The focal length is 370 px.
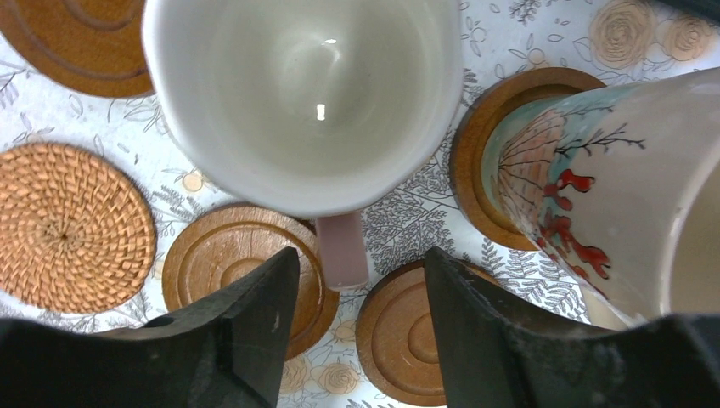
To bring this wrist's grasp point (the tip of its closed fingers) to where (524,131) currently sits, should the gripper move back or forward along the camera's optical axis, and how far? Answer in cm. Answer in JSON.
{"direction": "forward", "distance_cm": 2.1}

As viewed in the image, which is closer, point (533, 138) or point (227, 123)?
point (227, 123)

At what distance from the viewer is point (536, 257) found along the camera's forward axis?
9.67 inches

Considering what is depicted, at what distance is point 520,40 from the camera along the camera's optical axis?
8.26 inches

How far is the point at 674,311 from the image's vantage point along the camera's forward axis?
0.291 feet

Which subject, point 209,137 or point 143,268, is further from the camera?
point 143,268

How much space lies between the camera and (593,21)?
209 millimetres

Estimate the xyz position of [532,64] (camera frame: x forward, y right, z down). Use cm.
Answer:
(21.4, 9.9, -8.5)

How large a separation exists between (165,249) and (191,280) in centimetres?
2.6

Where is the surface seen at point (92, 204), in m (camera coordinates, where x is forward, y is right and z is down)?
(0.216, -0.161, -0.002)

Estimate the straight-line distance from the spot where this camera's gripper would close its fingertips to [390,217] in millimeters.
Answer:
86

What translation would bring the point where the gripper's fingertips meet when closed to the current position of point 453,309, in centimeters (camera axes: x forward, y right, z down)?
(-4.7, 2.6, 1.0)

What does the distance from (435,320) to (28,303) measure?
260mm

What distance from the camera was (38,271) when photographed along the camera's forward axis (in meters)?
0.224

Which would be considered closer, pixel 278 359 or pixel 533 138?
pixel 278 359

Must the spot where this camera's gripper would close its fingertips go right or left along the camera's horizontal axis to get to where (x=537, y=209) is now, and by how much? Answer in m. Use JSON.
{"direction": "right", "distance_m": 0.070}

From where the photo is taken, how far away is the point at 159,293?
23.7cm

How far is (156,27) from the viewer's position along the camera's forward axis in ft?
0.293

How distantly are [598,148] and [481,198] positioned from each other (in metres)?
0.110

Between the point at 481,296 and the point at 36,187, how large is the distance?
252 millimetres

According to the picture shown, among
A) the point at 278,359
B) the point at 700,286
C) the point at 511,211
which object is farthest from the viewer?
the point at 511,211

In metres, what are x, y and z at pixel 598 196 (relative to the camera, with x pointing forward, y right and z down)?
(0.108, 0.070, -0.003)

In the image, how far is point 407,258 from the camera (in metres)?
0.241

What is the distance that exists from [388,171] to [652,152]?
2.69 inches

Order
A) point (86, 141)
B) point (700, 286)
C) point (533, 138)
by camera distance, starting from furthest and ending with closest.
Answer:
point (86, 141) → point (533, 138) → point (700, 286)

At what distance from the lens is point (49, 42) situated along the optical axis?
0.618ft
